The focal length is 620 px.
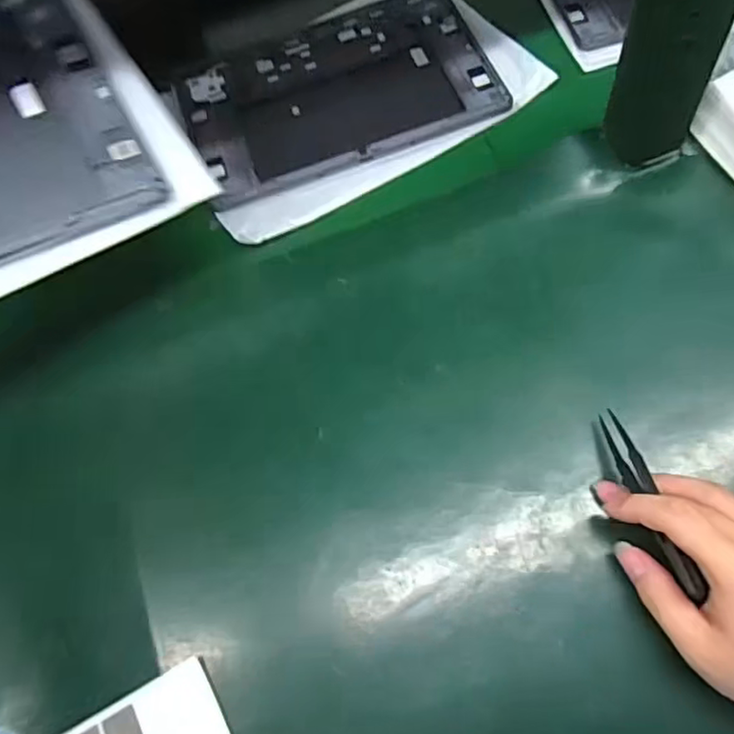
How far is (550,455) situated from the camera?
37.5 centimetres

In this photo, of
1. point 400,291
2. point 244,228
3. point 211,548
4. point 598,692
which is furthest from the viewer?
point 244,228

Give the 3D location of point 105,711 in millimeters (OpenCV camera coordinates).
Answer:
(-146, 196, 357)

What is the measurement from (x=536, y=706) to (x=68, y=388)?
35.5 centimetres

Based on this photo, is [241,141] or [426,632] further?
[241,141]

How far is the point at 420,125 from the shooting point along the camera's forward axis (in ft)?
1.634

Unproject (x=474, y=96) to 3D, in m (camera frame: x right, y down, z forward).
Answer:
(0.090, -0.219, 0.500)

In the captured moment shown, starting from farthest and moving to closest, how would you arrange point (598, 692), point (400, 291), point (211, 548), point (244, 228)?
1. point (244, 228)
2. point (400, 291)
3. point (211, 548)
4. point (598, 692)

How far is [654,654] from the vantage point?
325mm

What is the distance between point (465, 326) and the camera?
41.5 centimetres

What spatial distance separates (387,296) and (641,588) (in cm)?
23.9

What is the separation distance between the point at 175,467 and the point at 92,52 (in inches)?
10.46

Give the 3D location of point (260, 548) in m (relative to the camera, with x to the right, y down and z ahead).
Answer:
(-0.064, 0.112, 0.380)

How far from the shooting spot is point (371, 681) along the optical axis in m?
0.345

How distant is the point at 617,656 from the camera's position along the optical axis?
0.330 m

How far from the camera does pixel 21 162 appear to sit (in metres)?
0.379

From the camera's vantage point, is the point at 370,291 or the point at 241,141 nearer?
the point at 370,291

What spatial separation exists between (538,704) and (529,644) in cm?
3.0

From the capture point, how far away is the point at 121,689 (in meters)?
0.361

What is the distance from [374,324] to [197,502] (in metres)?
0.162

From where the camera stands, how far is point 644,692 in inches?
12.68

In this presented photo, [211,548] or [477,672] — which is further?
[211,548]

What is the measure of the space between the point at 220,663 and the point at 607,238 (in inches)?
14.59
